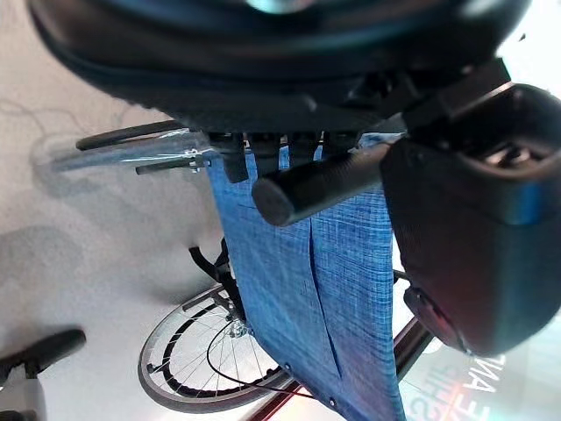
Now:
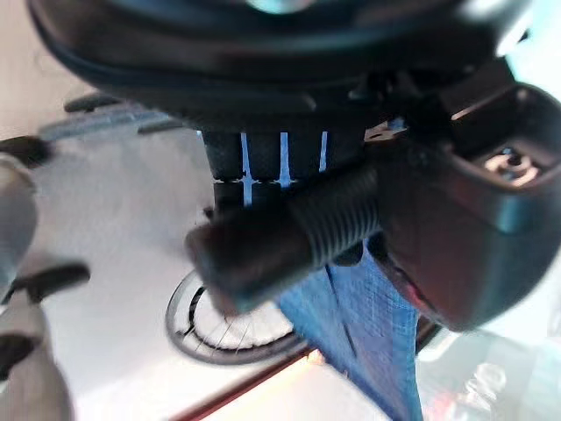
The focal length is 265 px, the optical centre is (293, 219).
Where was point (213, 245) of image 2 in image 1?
moved
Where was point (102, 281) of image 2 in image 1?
[97, 338]
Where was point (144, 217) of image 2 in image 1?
[131, 268]
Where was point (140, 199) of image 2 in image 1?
[125, 251]
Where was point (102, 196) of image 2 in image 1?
[87, 255]
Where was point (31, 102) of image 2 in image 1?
[6, 180]
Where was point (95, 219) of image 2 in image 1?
[83, 279]
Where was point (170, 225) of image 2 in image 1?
[158, 271]
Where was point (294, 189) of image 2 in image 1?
moved
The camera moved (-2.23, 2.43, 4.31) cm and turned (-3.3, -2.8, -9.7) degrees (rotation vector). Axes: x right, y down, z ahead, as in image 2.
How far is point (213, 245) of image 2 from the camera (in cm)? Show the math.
In image 1: it moved, so can't triangulate
Depth: about 8.4 cm
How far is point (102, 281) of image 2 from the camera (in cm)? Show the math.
In image 1: (97, 338)
Lens distortion: small
Without the rotation = (97, 338) rotated by (3.3, 2.8, 9.7) degrees = (105, 285)
Parallax in y = 285 - 281 = 4 px, too small to triangulate
Depth: about 71.9 cm
